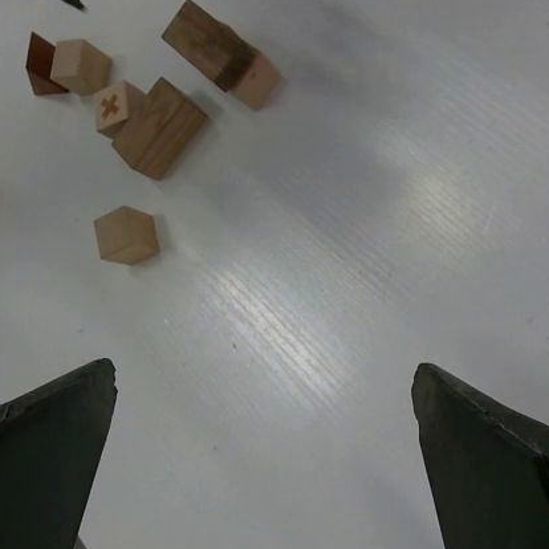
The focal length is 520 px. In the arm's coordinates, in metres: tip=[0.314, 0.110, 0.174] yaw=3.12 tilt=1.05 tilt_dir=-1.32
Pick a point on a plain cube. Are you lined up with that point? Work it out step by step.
Plain cube: pixel (80, 65)
Going straight down, the gripper lands at: (398, 370)
Gap right in the image ≈ -0.224 m
Gap up in the image ≈ 0.225 m
Image right, in the arm's axes = (cos(yaw), sin(yaw)) = (cos(3.12), sin(3.12)) = (-1.000, 0.022)
Image up, in the arm's axes = (-sin(yaw), cos(yaw)) = (-0.022, -1.000)
Move = gap right × image right + gap up × image up = -0.224 × (-1.000, 0.022) + 0.225 × (-0.022, -1.000) = (0.219, -0.230) m
Goal = tip + move = (0.314, 0.110) + (0.219, -0.230) = (0.533, -0.120) m
Length of the move = √(0.219² + (-0.230)²) = 0.318 m
Lined up (within 0.02 m)? 0.318 ≥ 0.02, so no
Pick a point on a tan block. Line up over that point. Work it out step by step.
Tan block: pixel (127, 239)
Going straight down, the gripper lands at: (398, 370)
Gap right in the image ≈ -0.173 m
Gap up in the image ≈ 0.087 m
Image right, in the arm's axes = (cos(yaw), sin(yaw)) = (cos(3.12), sin(3.12)) = (-1.000, 0.022)
Image up, in the arm's axes = (-sin(yaw), cos(yaw)) = (-0.022, -1.000)
Move = gap right × image right + gap up × image up = -0.173 × (-1.000, 0.022) + 0.087 × (-0.022, -1.000) = (0.171, -0.091) m
Goal = tip + move = (0.314, 0.110) + (0.171, -0.091) = (0.485, 0.019) m
Length of the move = √(0.171² + (-0.091)²) = 0.194 m
Lined up already (within 0.02 m)? 0.194 ≥ 0.02, so no
